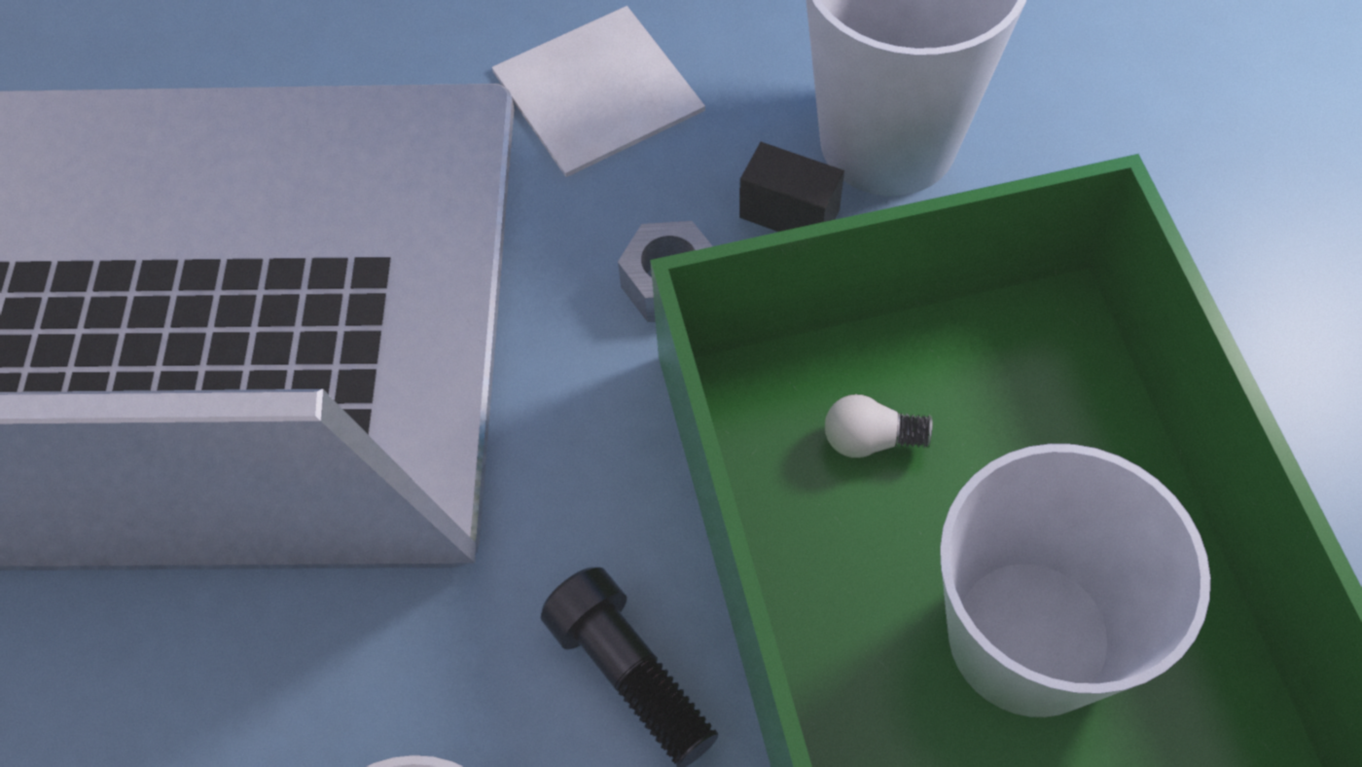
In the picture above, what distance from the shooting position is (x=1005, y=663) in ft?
1.472

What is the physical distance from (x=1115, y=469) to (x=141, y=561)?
369mm

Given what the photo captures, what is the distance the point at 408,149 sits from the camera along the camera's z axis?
2.110ft

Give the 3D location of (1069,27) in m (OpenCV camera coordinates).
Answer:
(0.192, -0.176, 0.684)

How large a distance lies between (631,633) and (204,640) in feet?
0.559

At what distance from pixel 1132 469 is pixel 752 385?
0.168 metres

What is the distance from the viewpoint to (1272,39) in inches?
26.65

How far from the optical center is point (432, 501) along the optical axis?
18.36 inches

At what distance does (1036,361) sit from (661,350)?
0.160 m

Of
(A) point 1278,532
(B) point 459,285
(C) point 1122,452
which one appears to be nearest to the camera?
(A) point 1278,532

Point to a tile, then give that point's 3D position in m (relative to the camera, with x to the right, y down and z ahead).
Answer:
(597, 91), at (-0.040, -0.141, 0.668)

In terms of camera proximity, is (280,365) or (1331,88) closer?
(280,365)

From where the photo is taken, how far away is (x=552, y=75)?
674 millimetres

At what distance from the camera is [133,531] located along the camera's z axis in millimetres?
479

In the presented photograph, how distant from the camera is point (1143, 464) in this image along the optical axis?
565mm

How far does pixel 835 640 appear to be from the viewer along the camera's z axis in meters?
0.533

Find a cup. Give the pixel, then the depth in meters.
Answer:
(1068, 578), 0.538 meters

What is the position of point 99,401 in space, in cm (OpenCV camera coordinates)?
(-14.2, 0.4, 33.7)

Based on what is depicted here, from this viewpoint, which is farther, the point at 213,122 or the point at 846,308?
the point at 213,122
